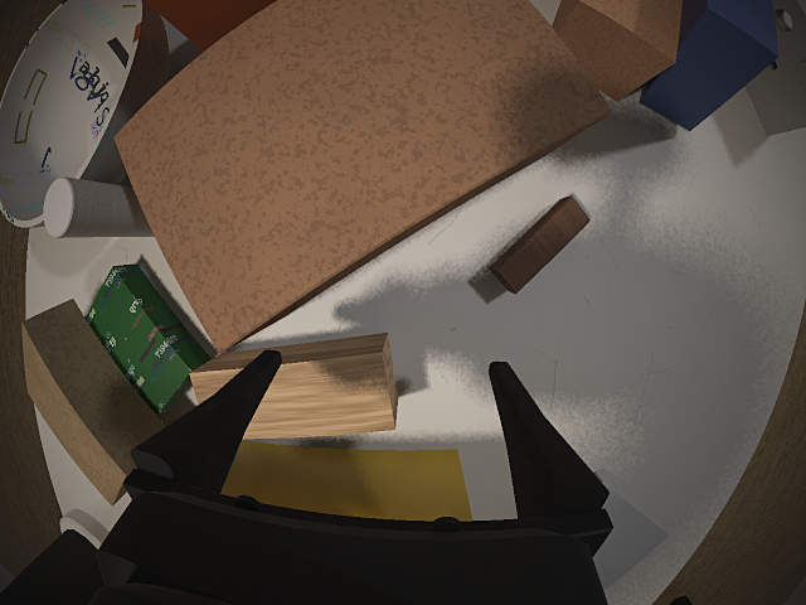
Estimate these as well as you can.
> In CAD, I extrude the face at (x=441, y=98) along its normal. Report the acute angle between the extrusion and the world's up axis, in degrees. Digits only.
0
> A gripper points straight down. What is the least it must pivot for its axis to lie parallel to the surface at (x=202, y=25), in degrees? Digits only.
0
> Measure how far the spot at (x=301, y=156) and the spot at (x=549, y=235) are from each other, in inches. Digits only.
4.3
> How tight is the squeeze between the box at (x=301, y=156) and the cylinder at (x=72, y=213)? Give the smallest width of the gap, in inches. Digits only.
0.7
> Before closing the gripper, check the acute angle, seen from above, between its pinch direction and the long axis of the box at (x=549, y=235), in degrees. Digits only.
45
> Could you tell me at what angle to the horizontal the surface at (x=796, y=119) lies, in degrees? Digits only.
90
